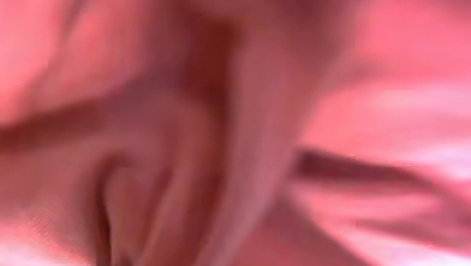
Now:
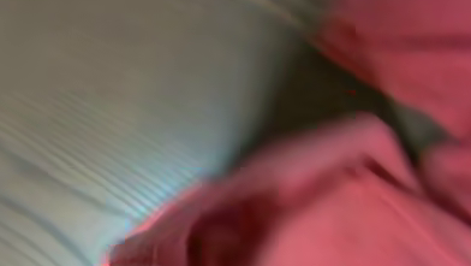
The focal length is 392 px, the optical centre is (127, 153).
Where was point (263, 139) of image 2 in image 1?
out of view
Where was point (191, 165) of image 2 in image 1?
out of view
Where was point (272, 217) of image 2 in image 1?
out of view
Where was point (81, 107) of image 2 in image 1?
out of view
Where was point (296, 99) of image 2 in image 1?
out of view
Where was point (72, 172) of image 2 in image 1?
out of view
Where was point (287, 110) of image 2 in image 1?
out of view
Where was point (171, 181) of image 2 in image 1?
out of view
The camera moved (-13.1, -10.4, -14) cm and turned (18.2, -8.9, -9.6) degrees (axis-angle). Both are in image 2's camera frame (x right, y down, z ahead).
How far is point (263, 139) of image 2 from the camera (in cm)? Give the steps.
Match in image 1: out of view, so can't triangulate
Depth ≈ 28.4 cm
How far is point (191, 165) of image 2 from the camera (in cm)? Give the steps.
Match in image 1: out of view, so can't triangulate
Depth ≈ 30.3 cm
